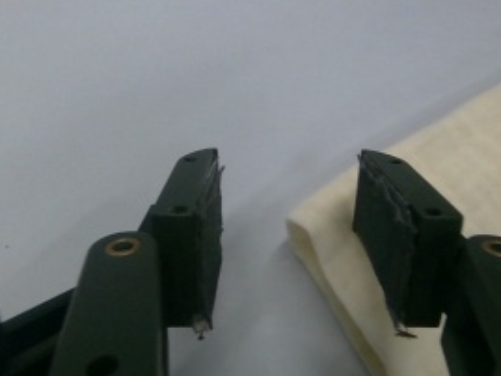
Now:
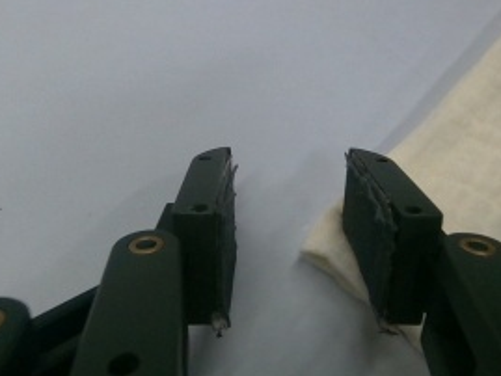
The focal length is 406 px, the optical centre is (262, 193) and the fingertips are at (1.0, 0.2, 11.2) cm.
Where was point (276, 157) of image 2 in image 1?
[266, 161]
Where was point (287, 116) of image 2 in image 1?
[279, 122]
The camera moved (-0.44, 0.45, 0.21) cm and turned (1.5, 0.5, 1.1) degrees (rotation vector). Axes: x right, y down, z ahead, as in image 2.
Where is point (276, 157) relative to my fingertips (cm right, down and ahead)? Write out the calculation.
In image 1: (266, 161)
Lens distortion: small
With the camera's turn undone = (266, 161) rotated by (-1.5, -0.5, -1.1) degrees = (262, 172)
Shift in y = 172 - 157 = 15 px
Pixels from centre = 172 - 193 = -21 px
Depth = (focal length * move down - pixels from centre * move ahead) / shift = (406 * 0.45 - (-21) * 0.21) / 15 = (182.7 - (-4.41)) / 15 = 187.11 / 15 = 12.5 cm
Right of the camera = (x - centre x) * depth / focal length = (276 - 262) * 12.5 / 406 = 0.4 cm
Down from the camera = (y - centre y) * depth / focal length = (157 - 193) * 12.5 / 406 = -1.1 cm
Offset = (right, down, depth) - fingertips = (0.4, -1.1, 12.5) - (1.0, 0.2, 11.2) = (-0.6, -1.3, 1.3) cm
Between the fingers? no
